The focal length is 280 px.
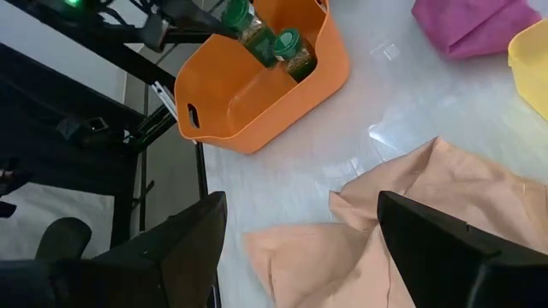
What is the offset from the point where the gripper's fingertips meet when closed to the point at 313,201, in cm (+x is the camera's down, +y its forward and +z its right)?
(4.5, 28.0, 3.8)

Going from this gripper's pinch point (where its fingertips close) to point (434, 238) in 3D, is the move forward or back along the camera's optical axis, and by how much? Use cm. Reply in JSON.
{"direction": "back", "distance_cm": 3.6}

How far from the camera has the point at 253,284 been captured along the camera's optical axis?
39.9 centimetres

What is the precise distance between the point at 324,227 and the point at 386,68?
240mm

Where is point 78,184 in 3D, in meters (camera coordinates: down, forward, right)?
(0.208, 2.014, -1.463)

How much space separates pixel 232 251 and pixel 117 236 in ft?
6.576

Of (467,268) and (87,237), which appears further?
(87,237)

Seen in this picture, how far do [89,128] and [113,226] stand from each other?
1.757m

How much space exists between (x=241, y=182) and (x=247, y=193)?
0.027m

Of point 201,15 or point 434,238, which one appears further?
point 201,15

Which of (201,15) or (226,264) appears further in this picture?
(226,264)

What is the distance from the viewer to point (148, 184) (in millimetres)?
2286

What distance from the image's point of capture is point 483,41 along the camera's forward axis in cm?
29.6

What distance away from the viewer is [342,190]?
13.87 inches

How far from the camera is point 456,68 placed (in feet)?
1.114

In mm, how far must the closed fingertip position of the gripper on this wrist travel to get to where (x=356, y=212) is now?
226

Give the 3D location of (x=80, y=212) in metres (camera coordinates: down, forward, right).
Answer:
(0.395, 1.920, -1.383)

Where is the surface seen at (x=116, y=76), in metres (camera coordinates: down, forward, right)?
(-0.875, 3.055, -1.799)

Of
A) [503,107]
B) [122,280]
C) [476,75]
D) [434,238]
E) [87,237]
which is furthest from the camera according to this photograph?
[87,237]

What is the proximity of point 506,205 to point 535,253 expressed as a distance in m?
0.233

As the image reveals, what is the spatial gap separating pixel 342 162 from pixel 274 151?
125 mm

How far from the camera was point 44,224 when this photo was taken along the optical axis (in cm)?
169.8

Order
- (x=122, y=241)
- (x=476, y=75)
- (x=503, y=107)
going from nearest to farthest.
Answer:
(x=503, y=107), (x=476, y=75), (x=122, y=241)

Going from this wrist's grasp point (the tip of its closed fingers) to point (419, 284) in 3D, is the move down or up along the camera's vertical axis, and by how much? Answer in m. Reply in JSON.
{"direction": "down", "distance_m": 0.019}

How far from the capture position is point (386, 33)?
418 millimetres

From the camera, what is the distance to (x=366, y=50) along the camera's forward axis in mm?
429

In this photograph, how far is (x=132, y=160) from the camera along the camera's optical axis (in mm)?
2518
